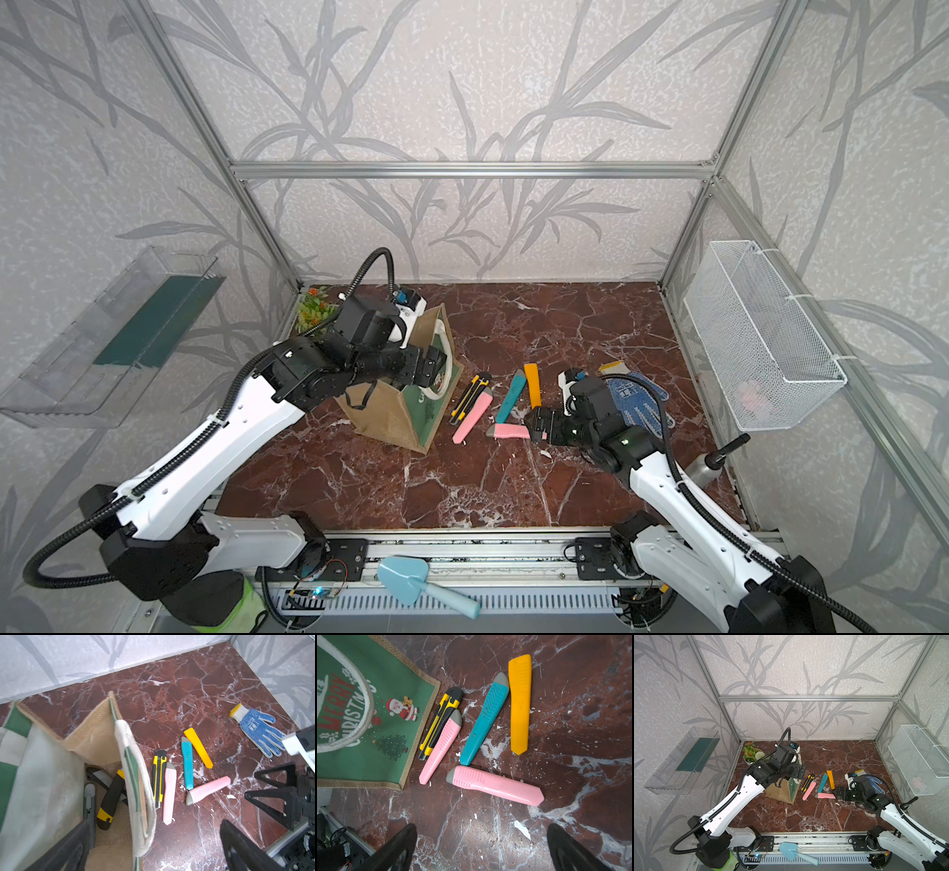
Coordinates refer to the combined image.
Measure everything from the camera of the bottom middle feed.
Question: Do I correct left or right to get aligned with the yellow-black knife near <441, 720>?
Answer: Left.

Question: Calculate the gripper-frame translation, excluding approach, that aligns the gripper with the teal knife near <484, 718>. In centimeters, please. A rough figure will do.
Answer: Right by 0cm, up by 4cm.

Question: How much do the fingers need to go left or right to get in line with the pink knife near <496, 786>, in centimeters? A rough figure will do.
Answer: Right by 2cm.

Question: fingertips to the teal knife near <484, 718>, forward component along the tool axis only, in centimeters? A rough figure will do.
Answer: 16cm.

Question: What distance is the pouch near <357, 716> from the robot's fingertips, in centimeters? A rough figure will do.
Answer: 27cm.

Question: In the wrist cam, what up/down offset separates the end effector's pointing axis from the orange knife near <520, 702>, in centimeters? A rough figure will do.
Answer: Up by 6cm.

